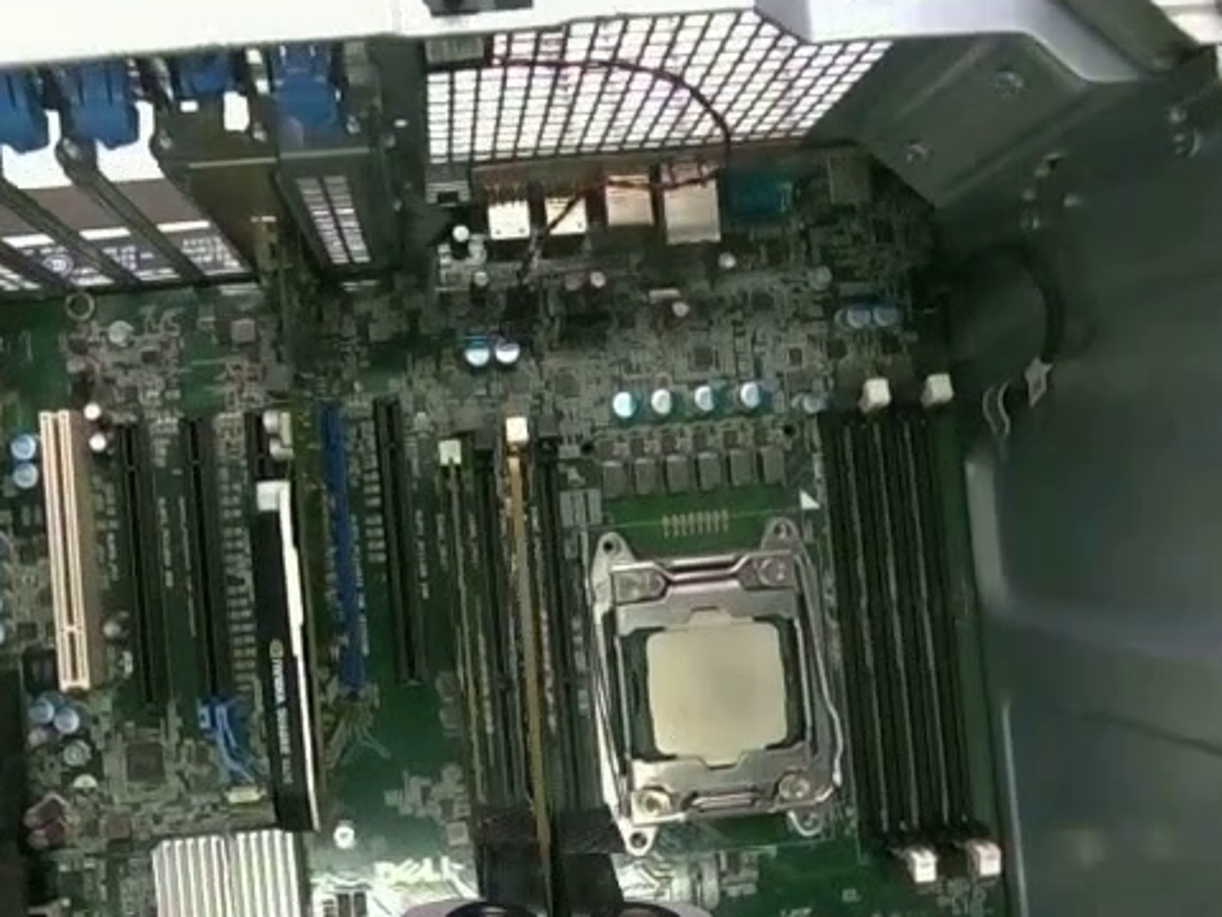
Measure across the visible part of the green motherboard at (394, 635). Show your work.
Real size ≈ 30.9 cm
Opposite edges: (17, 682), (969, 565)
Size in the image = √((969 - 17)² + (682 - 565)²) = 959 px
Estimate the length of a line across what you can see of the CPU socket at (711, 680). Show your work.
Real size ≈ 8.2 cm
Opposite edges: (695, 557), (729, 812)
Size in the image = √((729 - 695)² + (812 - 557)²) = 257 px
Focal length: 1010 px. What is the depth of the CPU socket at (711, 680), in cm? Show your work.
Depth = focal length · real size / size in the image = 1010 · 8.2 / 257 = 32.2 cm
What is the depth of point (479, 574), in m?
0.32
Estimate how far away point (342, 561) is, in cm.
31.8
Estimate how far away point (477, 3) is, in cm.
17.9
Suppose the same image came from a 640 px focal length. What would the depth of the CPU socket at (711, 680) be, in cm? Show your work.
Depth = focal length · real size / size in the image = 640 · 8.2 / 257 = 20.4 cm
